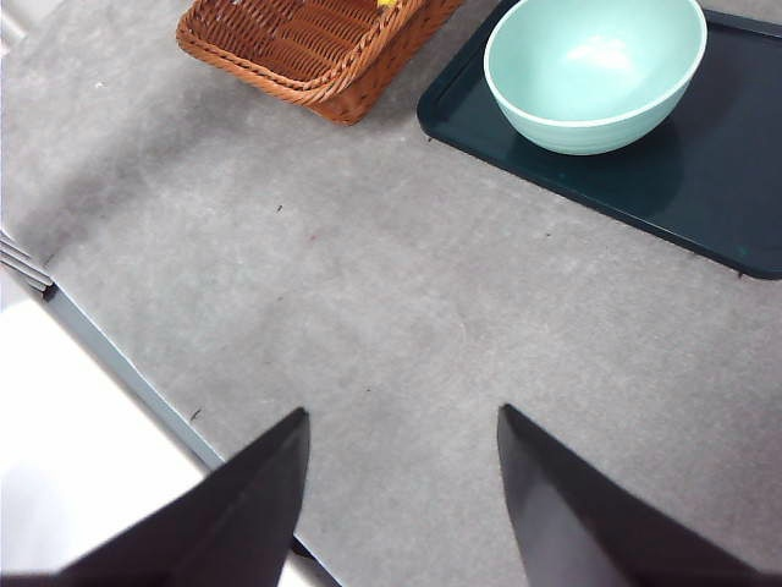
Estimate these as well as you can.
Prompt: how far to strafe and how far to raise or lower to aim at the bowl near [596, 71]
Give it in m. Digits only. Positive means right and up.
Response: 0.129, 0.075

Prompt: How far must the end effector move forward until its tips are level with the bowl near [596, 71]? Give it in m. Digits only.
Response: 0.288

